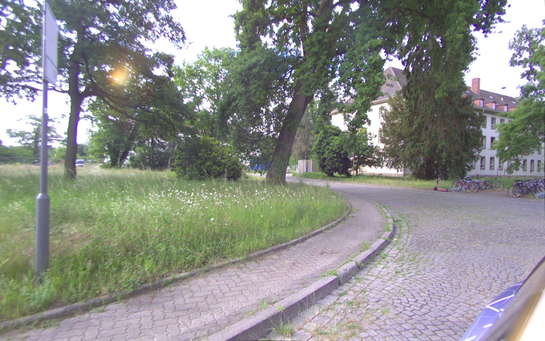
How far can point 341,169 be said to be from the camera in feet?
112

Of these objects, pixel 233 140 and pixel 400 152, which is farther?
pixel 400 152

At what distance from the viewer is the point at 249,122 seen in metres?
17.7

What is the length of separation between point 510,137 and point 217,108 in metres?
37.8

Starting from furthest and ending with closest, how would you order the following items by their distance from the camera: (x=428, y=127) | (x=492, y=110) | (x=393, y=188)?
(x=492, y=110), (x=428, y=127), (x=393, y=188)

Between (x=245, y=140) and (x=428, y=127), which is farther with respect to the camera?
(x=428, y=127)

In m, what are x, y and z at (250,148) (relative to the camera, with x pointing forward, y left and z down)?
(19.72, 1.31, -1.25)

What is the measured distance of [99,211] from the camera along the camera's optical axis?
4.56 metres

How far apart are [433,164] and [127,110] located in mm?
30675

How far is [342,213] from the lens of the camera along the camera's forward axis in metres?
8.67

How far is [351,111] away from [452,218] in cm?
485

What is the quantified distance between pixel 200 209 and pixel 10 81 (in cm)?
1463

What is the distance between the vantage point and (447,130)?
28191 mm

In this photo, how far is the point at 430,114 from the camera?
26.5 m

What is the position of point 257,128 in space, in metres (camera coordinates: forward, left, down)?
(19.57, 0.80, -2.57)

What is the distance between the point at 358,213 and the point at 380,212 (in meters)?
0.97

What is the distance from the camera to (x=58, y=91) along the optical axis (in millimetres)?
16391

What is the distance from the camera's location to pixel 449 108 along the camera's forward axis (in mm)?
26524

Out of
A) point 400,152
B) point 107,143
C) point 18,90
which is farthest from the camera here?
point 107,143

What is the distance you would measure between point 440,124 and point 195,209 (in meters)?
28.6

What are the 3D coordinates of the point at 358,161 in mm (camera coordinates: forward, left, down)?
(34483, -10942, -674)

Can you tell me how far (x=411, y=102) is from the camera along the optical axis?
1119 inches

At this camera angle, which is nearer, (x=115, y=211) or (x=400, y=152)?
(x=115, y=211)
